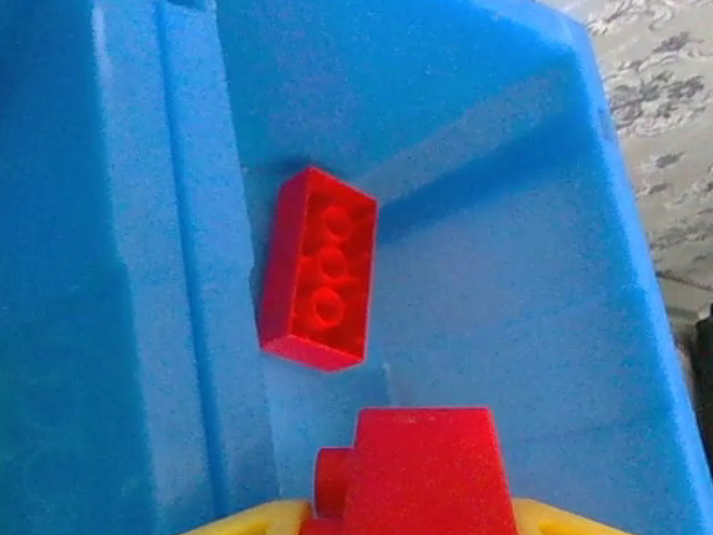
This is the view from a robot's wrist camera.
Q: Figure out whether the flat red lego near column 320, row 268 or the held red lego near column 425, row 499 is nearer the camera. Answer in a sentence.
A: Of the flat red lego near column 320, row 268 and the held red lego near column 425, row 499, the one nearer the lens is the held red lego.
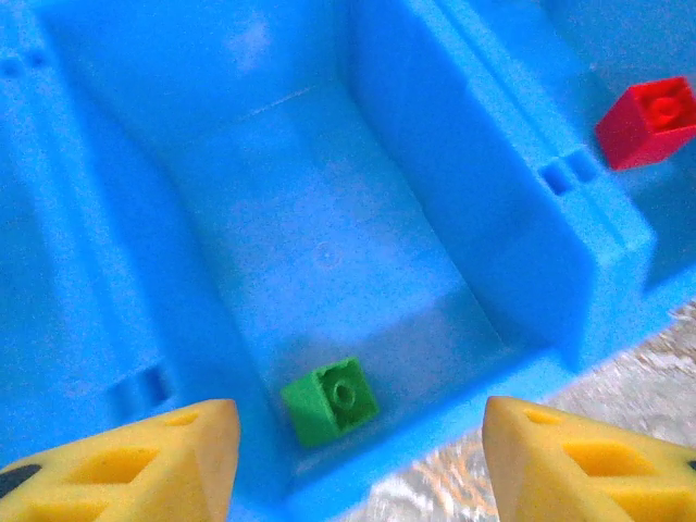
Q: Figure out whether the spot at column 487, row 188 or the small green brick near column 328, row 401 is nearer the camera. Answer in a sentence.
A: Of the spot at column 487, row 188 and the small green brick near column 328, row 401, the one nearer the lens is the spot at column 487, row 188.
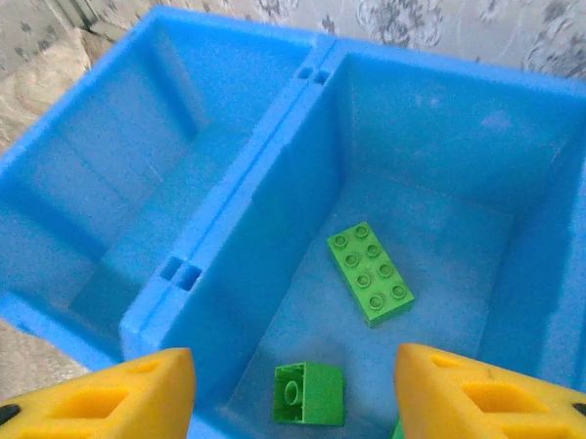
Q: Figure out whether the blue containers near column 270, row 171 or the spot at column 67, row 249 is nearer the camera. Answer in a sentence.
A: Of the blue containers near column 270, row 171 and the spot at column 67, row 249, the one nearer the lens is the blue containers near column 270, row 171.
